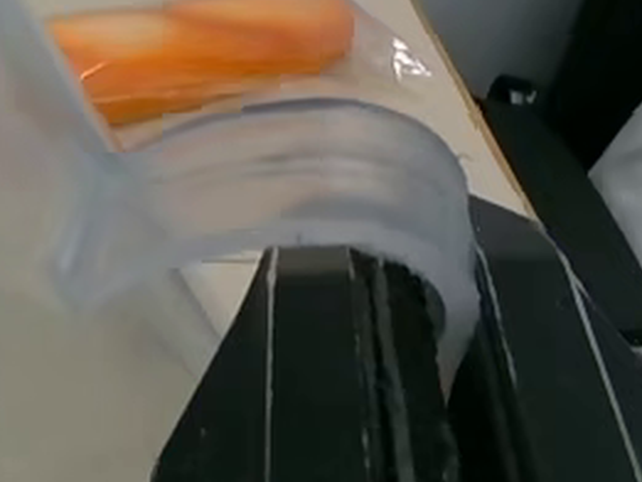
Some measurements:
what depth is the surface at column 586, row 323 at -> about 0.070 m
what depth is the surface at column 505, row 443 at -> about 0.063 m
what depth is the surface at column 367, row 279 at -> about 0.073 m
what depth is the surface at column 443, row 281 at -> about 0.072 m
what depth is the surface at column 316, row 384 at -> about 0.065 m
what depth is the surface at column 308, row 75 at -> about 0.469 m
